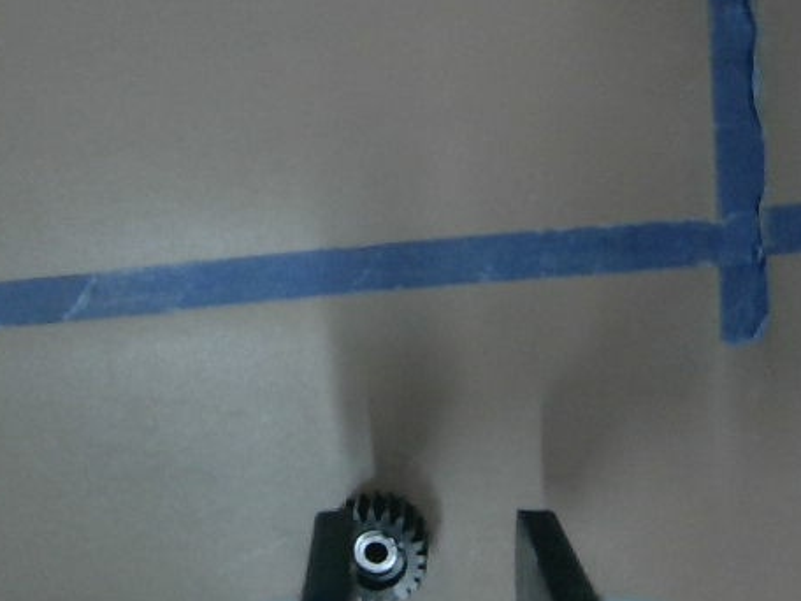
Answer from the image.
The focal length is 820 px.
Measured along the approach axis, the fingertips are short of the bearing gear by 15 millimetres.
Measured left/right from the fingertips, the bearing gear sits 9 millimetres to the left.
